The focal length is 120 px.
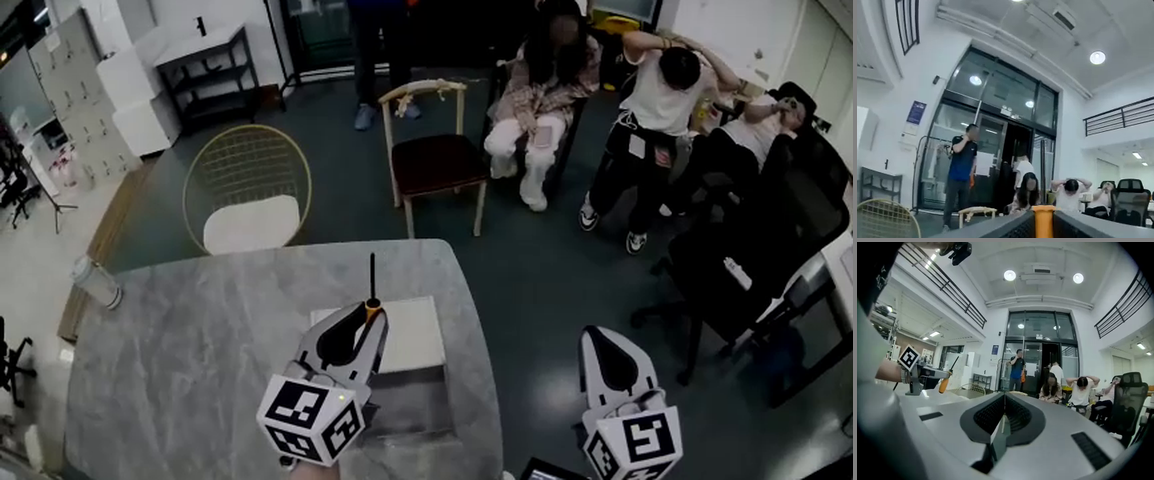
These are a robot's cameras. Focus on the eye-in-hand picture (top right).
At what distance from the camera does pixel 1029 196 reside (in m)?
1.27

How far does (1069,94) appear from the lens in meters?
4.25

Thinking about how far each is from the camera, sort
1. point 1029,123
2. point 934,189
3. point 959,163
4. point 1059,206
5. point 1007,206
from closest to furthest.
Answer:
point 1059,206, point 1007,206, point 959,163, point 934,189, point 1029,123

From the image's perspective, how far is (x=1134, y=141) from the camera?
2089 mm

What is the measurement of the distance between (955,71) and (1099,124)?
4737 mm

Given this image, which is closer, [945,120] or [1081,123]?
[945,120]

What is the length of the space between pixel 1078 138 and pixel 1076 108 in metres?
1.24

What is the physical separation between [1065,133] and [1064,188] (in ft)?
8.77

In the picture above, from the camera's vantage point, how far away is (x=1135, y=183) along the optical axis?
70.4 cm

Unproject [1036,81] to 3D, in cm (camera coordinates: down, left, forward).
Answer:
(-135.7, -103.3, 429.8)

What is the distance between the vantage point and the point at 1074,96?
4362 millimetres

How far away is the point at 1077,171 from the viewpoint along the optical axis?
3204 mm

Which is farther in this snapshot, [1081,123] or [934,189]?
[1081,123]

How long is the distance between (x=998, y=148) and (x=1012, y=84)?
204.4cm

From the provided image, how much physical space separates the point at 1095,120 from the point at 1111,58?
2.45m

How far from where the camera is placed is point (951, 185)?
5.623 ft

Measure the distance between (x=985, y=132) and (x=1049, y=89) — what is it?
2905 millimetres

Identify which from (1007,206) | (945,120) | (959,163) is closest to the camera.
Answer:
(1007,206)

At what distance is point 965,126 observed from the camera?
114.14 inches

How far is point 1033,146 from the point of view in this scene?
3248 millimetres

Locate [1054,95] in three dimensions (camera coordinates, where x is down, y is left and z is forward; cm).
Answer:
(-94.2, -179.1, 447.1)

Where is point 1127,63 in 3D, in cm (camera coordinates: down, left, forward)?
(-237.3, -406.4, 295.7)

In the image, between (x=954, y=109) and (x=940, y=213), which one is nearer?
(x=940, y=213)
